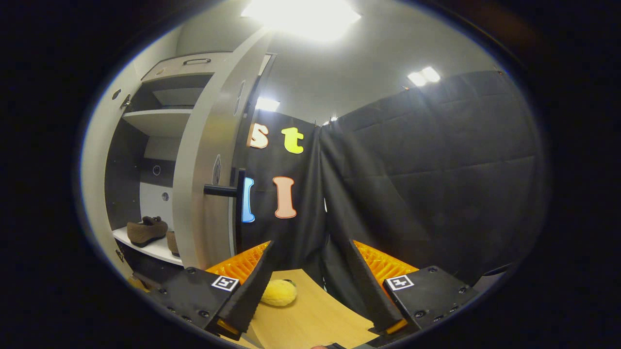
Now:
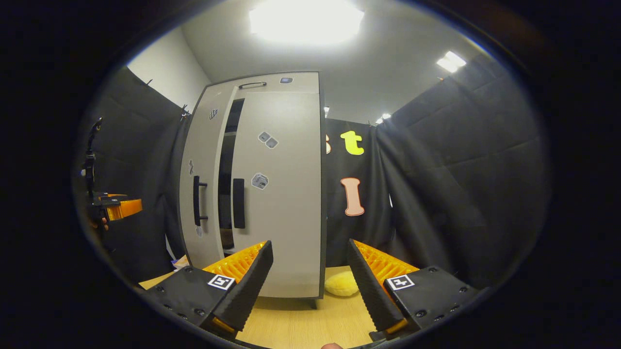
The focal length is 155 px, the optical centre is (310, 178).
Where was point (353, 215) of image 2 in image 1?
[284, 218]
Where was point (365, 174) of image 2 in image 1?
[300, 175]
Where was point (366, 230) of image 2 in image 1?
[297, 234]
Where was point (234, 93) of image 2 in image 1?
[177, 69]
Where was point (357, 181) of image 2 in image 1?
[291, 181]
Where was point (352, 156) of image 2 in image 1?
[290, 154]
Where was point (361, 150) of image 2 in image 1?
[300, 149]
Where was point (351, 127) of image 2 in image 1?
[295, 124]
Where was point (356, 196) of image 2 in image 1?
[289, 197]
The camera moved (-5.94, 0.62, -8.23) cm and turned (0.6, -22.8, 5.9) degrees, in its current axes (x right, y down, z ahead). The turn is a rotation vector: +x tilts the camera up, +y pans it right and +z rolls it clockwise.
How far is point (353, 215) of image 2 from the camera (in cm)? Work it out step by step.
Match in image 1: (284, 218)
Lens distortion: too large to triangulate
Estimated depth ≈ 112.0 cm
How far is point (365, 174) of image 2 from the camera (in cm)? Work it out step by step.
Match in image 1: (300, 175)
Lens distortion: small
With the camera's turn undone = (300, 175) rotated by (-0.6, 22.8, -5.9) degrees = (363, 174)
Parallax in x = 363 - 365 = -2 px, too small to triangulate
Estimated depth ≈ 123.1 cm
